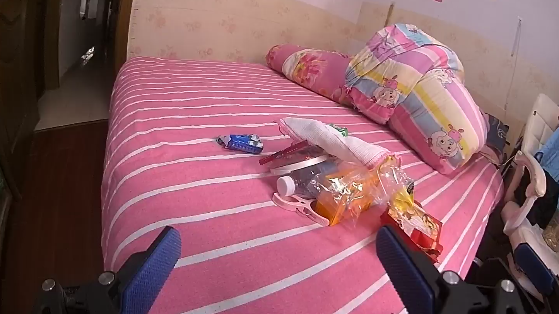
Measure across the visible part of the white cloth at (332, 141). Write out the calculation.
Physical span ≈ 3.7 cm
Opposite edges: (328, 152), (337, 130)
Span in pixels = √((337 - 328)² + (152 - 130)²) = 24 px
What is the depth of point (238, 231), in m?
0.305
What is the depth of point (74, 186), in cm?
96.4
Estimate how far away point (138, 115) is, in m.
0.521
